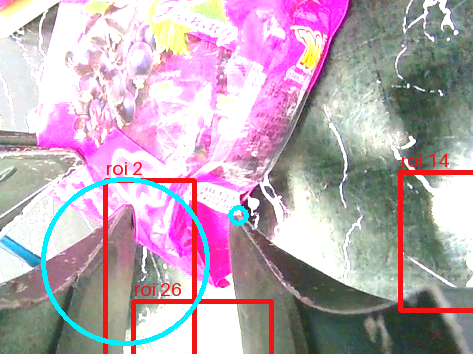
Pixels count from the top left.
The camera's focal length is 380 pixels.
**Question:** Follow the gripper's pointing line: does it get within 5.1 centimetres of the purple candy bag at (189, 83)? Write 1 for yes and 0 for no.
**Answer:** 1

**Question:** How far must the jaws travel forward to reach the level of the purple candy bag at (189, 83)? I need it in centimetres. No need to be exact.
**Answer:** 4

